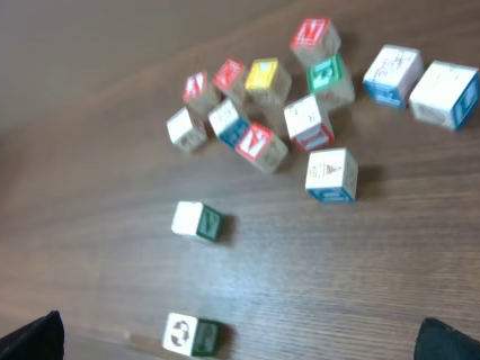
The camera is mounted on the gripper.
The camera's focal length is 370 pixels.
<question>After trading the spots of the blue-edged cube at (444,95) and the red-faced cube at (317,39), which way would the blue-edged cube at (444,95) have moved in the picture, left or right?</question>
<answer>Left.</answer>
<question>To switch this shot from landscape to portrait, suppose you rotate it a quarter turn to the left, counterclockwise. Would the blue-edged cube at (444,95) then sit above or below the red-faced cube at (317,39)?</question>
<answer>Above.</answer>
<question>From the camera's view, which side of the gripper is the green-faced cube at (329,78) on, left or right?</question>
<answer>Right.</answer>
